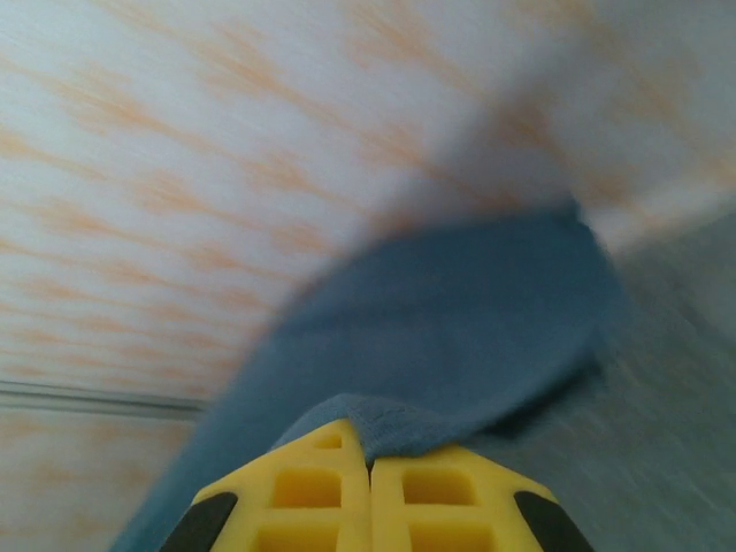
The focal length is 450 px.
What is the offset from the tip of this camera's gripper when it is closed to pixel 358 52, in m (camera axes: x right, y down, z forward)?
(-0.009, -0.168, 0.177)

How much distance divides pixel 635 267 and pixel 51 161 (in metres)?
0.518

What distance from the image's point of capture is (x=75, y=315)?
0.528 m

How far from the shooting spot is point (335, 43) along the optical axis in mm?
264

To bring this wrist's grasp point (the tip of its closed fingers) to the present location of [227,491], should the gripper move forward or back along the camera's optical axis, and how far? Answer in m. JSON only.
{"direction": "back", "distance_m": 0.030}

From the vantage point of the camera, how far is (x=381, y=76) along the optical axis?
28.6 cm

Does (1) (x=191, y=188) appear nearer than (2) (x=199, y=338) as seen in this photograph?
Yes

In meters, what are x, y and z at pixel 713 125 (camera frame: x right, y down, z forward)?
(0.262, -0.112, 0.342)

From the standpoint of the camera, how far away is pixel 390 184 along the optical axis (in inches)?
14.77

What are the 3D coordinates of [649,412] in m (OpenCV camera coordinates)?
(0.251, 0.127, 0.405)

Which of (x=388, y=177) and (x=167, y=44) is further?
(x=388, y=177)

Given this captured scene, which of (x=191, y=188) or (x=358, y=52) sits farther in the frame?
(x=191, y=188)

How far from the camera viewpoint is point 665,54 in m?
0.287

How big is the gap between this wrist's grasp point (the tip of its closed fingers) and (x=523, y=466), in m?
0.463

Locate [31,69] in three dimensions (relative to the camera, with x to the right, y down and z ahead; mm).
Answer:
(-202, -120, 264)

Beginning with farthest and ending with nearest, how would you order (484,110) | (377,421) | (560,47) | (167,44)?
(484,110)
(560,47)
(167,44)
(377,421)

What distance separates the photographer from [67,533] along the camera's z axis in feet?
2.223

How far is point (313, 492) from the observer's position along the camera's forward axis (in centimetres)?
7.2

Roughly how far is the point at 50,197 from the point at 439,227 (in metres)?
0.332

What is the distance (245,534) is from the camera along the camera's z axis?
0.055 m

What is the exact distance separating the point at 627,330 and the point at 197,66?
0.434 metres

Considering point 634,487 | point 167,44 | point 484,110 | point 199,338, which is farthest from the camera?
point 199,338

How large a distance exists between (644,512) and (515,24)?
40.6cm

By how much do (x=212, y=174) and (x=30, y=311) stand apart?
0.335 metres

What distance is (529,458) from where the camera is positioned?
48.5 cm

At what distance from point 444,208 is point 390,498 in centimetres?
36.3

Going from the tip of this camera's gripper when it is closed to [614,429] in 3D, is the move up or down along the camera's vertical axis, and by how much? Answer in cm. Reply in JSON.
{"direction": "down", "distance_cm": 11.5}
